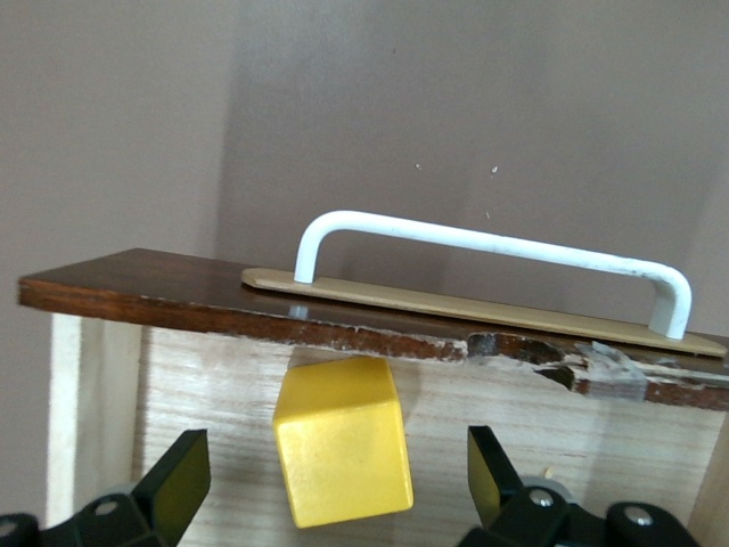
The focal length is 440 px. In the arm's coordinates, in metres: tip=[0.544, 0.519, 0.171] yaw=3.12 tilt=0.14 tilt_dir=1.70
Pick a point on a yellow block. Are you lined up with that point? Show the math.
Yellow block: pixel (337, 416)
Spot straight below the gripper: (338, 433)
Gap right in the image ~ 0.000 m
Gap up in the image ~ 0.007 m
Image right, in the arm's axes = (cos(yaw), sin(yaw)) = (cos(3.12), sin(3.12)) = (-1.000, 0.022)
Image up, in the arm's axes = (-sin(yaw), cos(yaw)) = (-0.022, -1.000)
Move = gap right * image right + gap up * image up = 0.000 * (-1.000, 0.022) + 0.007 * (-0.022, -1.000) = (0.000, -0.007) m
Target = tip + move = (0.544, 0.519) + (0.000, -0.007) = (0.544, 0.512) m
Distance to move = sqrt(0.000**2 + (-0.007)**2) = 0.007 m
Lined up (within 0.02 m)? 0.007 < 0.02, so yes
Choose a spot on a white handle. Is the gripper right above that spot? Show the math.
White handle: pixel (672, 310)
Spot straight below the gripper: (338, 433)
Gap right in the image ~ 0.141 m
Gap up in the image ~ 0.036 m
Image right, in the arm's axes = (cos(yaw), sin(yaw)) = (cos(3.12), sin(3.12)) = (-1.000, 0.022)
Image up, in the arm's axes = (-sin(yaw), cos(yaw)) = (-0.022, -1.000)
Move = gap right * image right + gap up * image up = 0.141 * (-1.000, 0.022) + 0.036 * (-0.022, -1.000) = (-0.142, -0.033) m
Target = tip + move = (0.544, 0.519) + (-0.142, -0.033) = (0.402, 0.486) m
Distance to move = sqrt((-0.142)**2 + (-0.033)**2) = 0.146 m
Lined up (within 0.02 m)? 0.146 >= 0.02, so no
